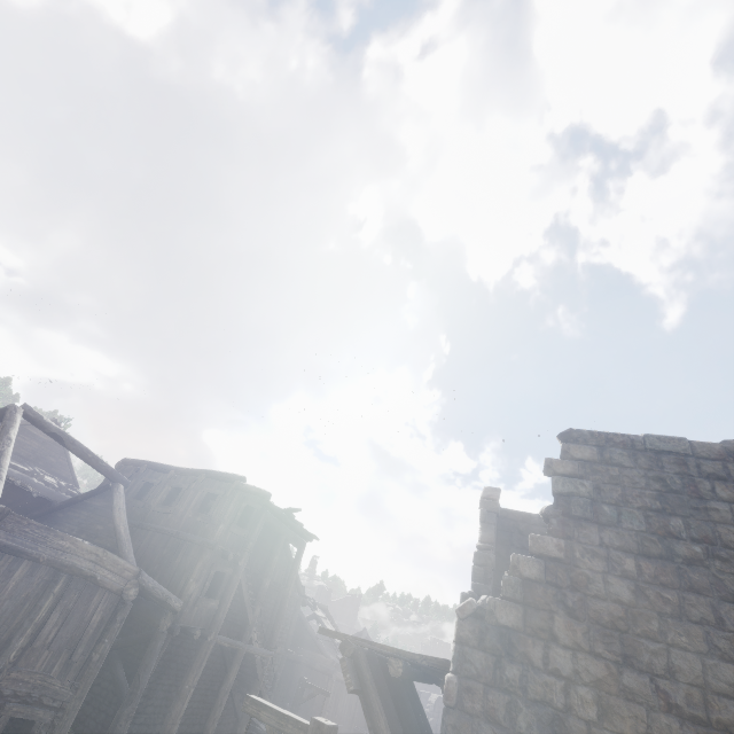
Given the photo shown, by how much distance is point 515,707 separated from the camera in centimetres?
559

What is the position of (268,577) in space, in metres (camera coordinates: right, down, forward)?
(-4.82, 10.34, 18.03)

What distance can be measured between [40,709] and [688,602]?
589 inches

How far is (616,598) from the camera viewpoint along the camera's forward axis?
611 cm

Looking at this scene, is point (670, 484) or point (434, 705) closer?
point (670, 484)

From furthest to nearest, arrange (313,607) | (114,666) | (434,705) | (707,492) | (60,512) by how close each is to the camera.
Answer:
(434,705)
(313,607)
(60,512)
(114,666)
(707,492)

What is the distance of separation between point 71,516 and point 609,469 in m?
19.1

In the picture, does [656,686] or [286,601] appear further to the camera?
[286,601]

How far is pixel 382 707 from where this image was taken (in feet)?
20.9

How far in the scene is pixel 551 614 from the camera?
6191mm

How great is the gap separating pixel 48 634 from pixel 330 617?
81.2 ft

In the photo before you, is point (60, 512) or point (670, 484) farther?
point (60, 512)

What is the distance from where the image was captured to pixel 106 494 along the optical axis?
15367 mm

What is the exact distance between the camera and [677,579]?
6.07 m

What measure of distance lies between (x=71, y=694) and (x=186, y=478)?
28.7 ft

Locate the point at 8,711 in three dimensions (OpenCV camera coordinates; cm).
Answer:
(-872, 839, 893)

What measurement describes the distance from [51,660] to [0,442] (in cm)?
633

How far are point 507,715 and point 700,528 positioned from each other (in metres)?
4.53

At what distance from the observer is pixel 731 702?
508cm

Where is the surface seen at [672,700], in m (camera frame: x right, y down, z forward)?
(4.36, 4.75, 5.23)

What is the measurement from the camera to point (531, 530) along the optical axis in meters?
12.0

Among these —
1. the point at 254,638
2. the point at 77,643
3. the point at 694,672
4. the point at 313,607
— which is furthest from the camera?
the point at 313,607

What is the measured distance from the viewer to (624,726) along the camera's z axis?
519 centimetres
